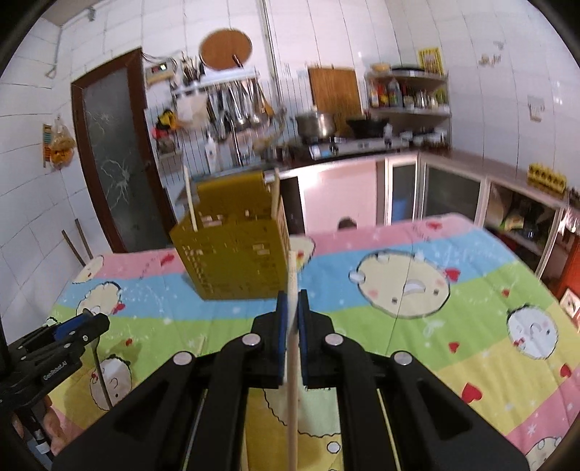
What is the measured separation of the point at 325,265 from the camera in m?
0.363

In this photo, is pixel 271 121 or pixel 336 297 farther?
pixel 271 121

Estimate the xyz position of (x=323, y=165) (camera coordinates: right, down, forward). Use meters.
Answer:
(0.167, -0.372, 1.098)

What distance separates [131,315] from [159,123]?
1.219 meters

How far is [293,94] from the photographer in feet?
4.595

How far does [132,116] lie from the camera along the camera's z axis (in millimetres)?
1089

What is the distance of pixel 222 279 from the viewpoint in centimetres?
31.0

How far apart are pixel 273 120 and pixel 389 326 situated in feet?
4.987

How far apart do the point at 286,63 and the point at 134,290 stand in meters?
1.695

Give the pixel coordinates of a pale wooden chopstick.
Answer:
(292, 348)

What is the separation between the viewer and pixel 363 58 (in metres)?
1.416

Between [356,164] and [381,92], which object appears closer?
[356,164]

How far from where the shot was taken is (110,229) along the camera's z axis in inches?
53.13

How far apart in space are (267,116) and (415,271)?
1.418 metres

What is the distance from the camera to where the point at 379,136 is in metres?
1.341

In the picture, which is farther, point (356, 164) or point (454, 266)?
point (356, 164)

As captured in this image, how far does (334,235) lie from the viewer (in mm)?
432

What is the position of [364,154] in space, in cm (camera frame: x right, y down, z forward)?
(44.1, -50.1, 122.1)
